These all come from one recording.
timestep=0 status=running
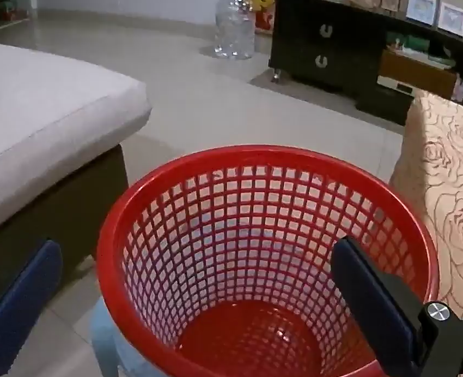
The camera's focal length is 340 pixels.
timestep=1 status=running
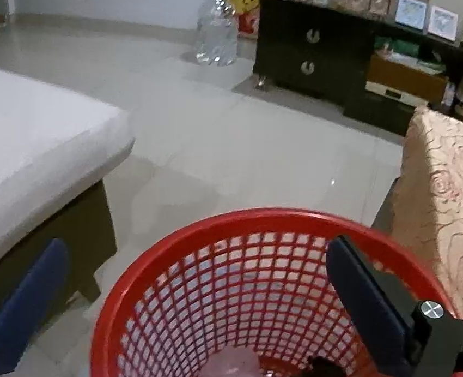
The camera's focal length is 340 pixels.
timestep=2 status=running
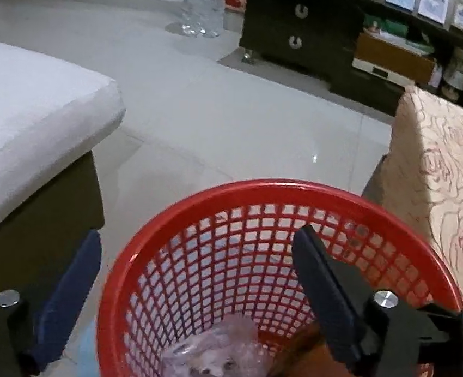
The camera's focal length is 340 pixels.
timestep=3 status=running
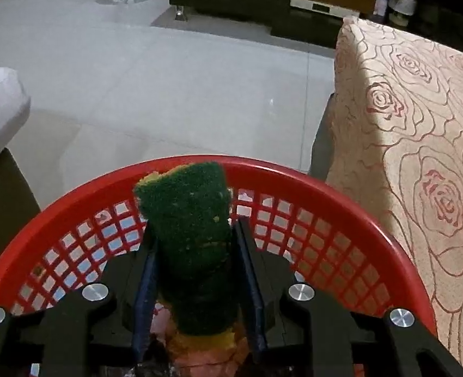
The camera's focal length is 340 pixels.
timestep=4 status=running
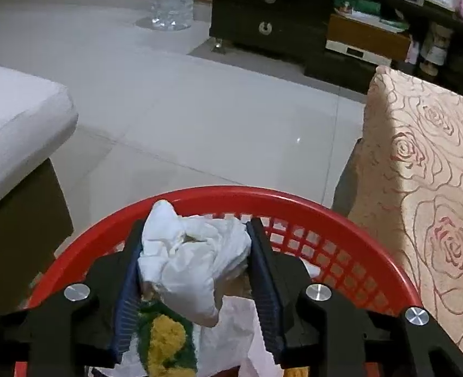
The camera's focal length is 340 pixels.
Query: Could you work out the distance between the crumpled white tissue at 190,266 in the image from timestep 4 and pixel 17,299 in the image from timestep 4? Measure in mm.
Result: roughly 485 mm
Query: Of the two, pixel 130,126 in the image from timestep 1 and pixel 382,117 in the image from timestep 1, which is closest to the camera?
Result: pixel 130,126 in the image from timestep 1
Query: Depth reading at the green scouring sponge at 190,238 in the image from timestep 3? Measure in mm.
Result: roughly 102 mm
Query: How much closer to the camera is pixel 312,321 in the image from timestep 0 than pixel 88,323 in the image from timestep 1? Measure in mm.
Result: 288 mm
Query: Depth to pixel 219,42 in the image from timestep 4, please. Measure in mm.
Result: roughly 1419 mm
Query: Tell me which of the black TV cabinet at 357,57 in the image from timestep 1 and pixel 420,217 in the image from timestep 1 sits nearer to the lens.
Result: pixel 420,217 in the image from timestep 1
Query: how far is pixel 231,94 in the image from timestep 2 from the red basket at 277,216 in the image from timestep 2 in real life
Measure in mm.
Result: roughly 1074 mm
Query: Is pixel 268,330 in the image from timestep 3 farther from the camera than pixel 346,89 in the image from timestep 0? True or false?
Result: false
